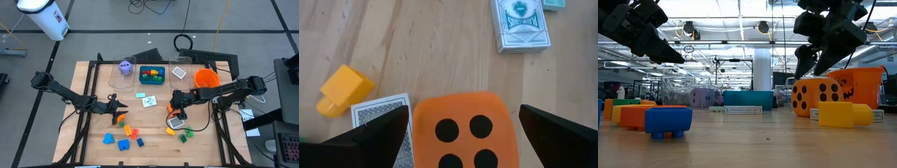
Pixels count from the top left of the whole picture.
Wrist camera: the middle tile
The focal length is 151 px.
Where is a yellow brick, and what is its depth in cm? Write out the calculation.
Location: (342, 88)
Endpoints: (328, 79), (352, 104)
Size in the image = √((352 - 328)² + (104 - 79)²) = 35 px
Physical size ≈ 3.7 cm
Distance = focal length · physical size / size in the image = 151 · 3.7 / 35 = 16.0 cm
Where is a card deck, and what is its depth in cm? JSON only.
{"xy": [372, 112], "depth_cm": 16.8}
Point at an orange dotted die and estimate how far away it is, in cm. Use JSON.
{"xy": [465, 128], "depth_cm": 10.9}
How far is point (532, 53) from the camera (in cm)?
21.3
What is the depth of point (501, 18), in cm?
20.1
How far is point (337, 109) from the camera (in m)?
0.162
